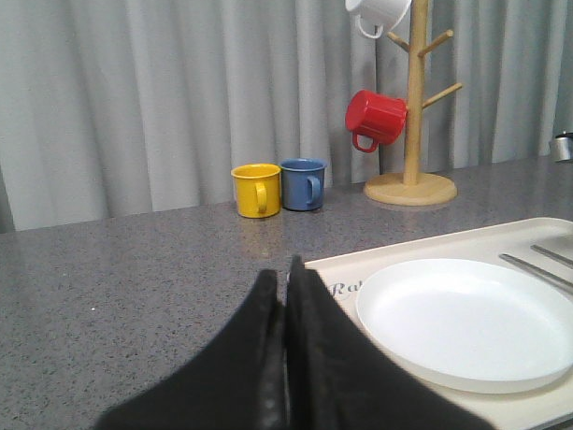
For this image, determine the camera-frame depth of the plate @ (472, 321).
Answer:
The plate @ (472, 321) appears at a camera distance of 414 millimetres.
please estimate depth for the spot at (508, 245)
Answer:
As far as I can tell, the spot at (508, 245) is 559 millimetres from the camera.
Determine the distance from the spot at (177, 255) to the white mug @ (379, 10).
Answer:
The distance from the spot at (177, 255) to the white mug @ (379, 10) is 433 millimetres.
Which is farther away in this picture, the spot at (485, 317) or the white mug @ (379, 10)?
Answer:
Checking the spot at (485, 317) against the white mug @ (379, 10), the farther from the camera turns out to be the white mug @ (379, 10).
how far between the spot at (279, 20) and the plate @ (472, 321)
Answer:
The distance from the spot at (279, 20) to the plate @ (472, 321) is 550 millimetres.
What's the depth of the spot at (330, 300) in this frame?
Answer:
The distance from the camera to the spot at (330, 300) is 100 millimetres.
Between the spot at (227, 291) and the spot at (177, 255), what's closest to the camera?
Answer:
Of the spot at (227, 291) and the spot at (177, 255), the camera is closer to the spot at (227, 291).
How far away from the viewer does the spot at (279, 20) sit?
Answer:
The photo places the spot at (279, 20) at a depth of 735 millimetres.
